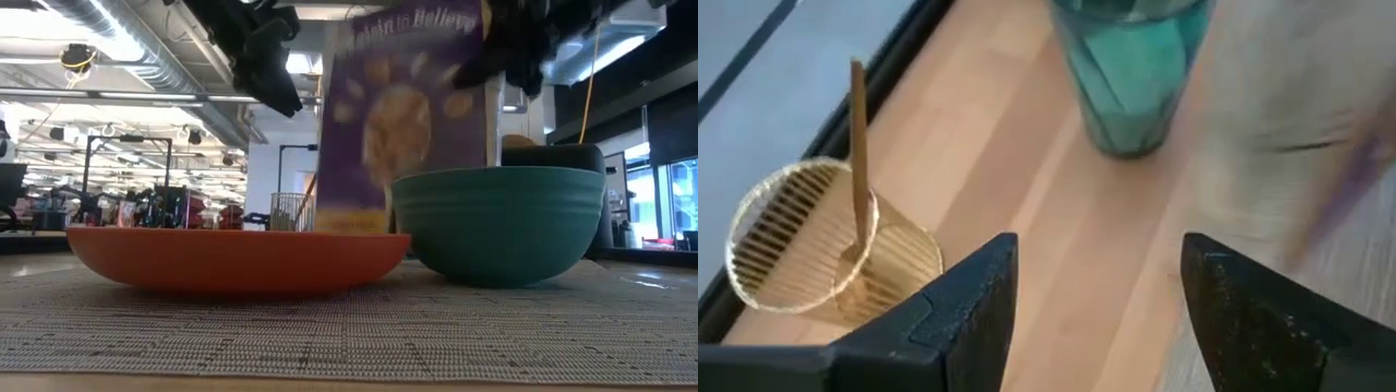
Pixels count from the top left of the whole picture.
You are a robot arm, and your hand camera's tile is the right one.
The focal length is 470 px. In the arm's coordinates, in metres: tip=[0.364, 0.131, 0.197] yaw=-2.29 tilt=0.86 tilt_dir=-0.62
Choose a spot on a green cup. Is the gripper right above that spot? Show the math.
Green cup: pixel (1131, 33)
Spot straight below the gripper: (1112, 358)
Offset right in the image ≈ 0.018 m
Offset up in the image ≈ 0.116 m
Image right, in the arm's axes = (cos(yaw), sin(yaw)) = (cos(-2.29), sin(-2.29)) = (-0.659, -0.752)
Image up, in the arm's axes = (-sin(yaw), cos(yaw)) = (0.752, -0.659)
Move = offset right * image right + offset up * image up = 0.018 * (-0.659, -0.752) + 0.116 * (0.752, -0.659) = (0.075, -0.090) m
Goal = tip + move = (0.364, 0.131) + (0.075, -0.090) = (0.439, 0.041) m
Distance to move = sqrt(0.075^2 + (-0.090)^2) = 0.117 m
Lined up (within 0.02 m)? 0.117 >= 0.02, so no
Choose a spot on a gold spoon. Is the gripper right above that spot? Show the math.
Gold spoon: pixel (857, 140)
Spot straight below the gripper: (1112, 358)
Offset right in the image ≈ -0.107 m
Offset up in the image ≈ 0.079 m
Image right, in the arm's axes = (cos(yaw), sin(yaw)) = (cos(-2.29), sin(-2.29)) = (-0.659, -0.752)
Image up, in the arm's axes = (-sin(yaw), cos(yaw)) = (0.752, -0.659)
Move = offset right * image right + offset up * image up = -0.107 * (-0.659, -0.752) + 0.079 * (0.752, -0.659) = (0.130, 0.028) m
Goal = tip + move = (0.364, 0.131) + (0.130, 0.028) = (0.494, 0.159) m
Distance to move = sqrt(0.130^2 + 0.028^2) = 0.133 m
Lined up (within 0.02 m)? 0.133 >= 0.02, so no
